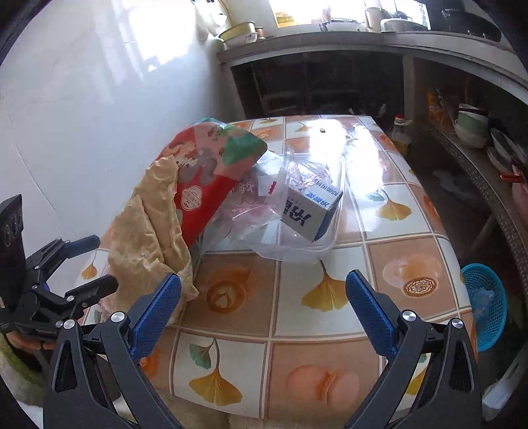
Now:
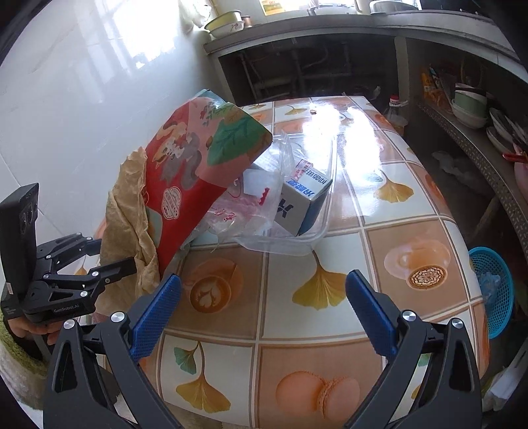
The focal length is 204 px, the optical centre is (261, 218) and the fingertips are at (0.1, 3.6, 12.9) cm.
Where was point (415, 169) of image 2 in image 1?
[415, 190]
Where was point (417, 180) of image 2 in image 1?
[416, 200]
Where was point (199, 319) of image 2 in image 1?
[214, 318]
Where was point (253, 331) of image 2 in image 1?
[266, 330]
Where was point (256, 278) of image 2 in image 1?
[269, 283]
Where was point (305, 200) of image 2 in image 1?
[322, 210]
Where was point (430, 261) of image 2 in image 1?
[423, 273]
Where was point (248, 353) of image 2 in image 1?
[261, 349]
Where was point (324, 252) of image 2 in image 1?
[330, 262]
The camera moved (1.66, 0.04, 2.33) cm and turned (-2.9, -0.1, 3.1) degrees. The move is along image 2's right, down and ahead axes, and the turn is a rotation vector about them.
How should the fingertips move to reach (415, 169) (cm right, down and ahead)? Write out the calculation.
Match in image 1: (415, 190)
Lens distortion: too large to triangulate
Depth by eye: about 21.5 cm
Right of the camera: about 21.2 cm
Down from the camera: about -6.8 cm
From the fingertips = (right, down, depth) - fingertips = (21.2, -6.8, 21.5) - (0.1, 3.6, 12.9) = (21.1, -10.4, 8.6) cm
If I closed now, would that point be between the fingertips? no
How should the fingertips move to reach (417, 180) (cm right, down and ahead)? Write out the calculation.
Match in image 1: (416, 200)
Lens distortion: too large to triangulate
Depth by eye: about 20.1 cm
Right of the camera: about 20.0 cm
Down from the camera: about -4.9 cm
From the fingertips = (right, down, depth) - fingertips = (20.0, -4.9, 20.1) - (0.1, 3.6, 12.9) = (19.9, -8.5, 7.2) cm
If I closed now, would that point be between the fingertips? no
